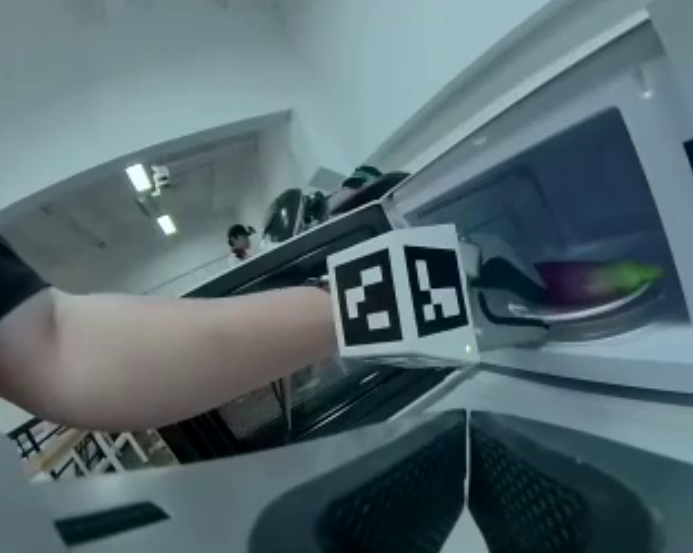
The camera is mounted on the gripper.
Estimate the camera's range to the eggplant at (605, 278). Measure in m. Roughly 0.233 m.
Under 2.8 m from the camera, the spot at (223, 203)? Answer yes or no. No.
